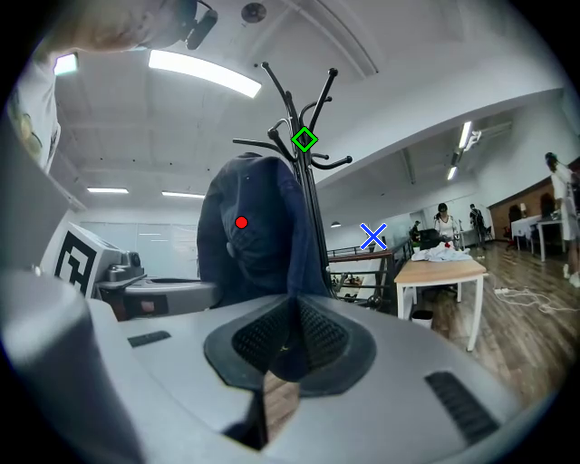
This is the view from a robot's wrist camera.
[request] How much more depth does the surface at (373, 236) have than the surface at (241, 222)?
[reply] 585.3 cm
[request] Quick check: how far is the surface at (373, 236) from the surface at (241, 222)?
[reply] 705.4 cm
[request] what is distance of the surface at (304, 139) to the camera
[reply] 35.2 cm
